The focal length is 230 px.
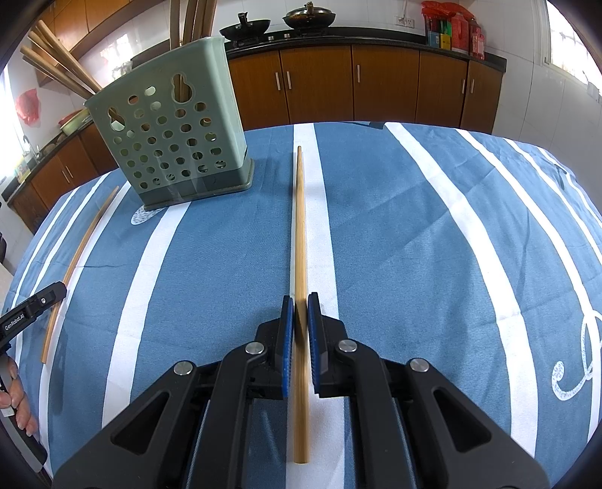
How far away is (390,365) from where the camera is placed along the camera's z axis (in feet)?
0.229

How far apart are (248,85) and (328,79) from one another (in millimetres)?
427

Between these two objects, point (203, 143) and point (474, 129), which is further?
point (474, 129)

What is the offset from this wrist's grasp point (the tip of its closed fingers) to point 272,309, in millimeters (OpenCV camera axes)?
(-17, 1, 1)

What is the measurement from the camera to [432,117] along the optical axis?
1.156 metres

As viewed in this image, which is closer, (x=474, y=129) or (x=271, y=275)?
(x=271, y=275)

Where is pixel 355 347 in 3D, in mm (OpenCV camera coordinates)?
(19, 36, 74)

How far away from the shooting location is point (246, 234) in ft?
0.558

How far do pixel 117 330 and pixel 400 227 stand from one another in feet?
0.745

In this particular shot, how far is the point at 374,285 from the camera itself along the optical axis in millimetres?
132

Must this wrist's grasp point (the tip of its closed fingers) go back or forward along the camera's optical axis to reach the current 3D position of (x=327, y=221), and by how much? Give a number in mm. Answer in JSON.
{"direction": "forward", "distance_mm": 41}

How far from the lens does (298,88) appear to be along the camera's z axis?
3.432ft

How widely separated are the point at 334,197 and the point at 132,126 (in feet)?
0.615

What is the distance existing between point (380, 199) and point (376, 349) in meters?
0.120

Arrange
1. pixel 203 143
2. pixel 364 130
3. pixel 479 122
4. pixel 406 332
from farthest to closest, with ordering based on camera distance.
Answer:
pixel 479 122 > pixel 364 130 > pixel 203 143 > pixel 406 332

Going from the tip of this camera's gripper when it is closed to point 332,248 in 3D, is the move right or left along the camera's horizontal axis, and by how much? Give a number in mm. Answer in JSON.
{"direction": "right", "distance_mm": 20}

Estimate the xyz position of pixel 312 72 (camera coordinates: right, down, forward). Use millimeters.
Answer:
(58, -902, 977)

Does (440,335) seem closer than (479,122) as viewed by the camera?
Yes

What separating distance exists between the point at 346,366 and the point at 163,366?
0.366ft

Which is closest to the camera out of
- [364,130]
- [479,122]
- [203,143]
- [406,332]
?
[406,332]

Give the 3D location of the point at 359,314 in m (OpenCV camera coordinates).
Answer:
(0.032, 0.039, 0.122)

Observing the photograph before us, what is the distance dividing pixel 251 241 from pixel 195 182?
0.298ft

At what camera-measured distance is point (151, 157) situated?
0.552ft

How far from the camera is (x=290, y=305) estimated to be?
10.8 cm

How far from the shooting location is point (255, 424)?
8.8 cm

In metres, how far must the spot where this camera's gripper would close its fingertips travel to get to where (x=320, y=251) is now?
0.042

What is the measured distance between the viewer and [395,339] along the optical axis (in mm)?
109
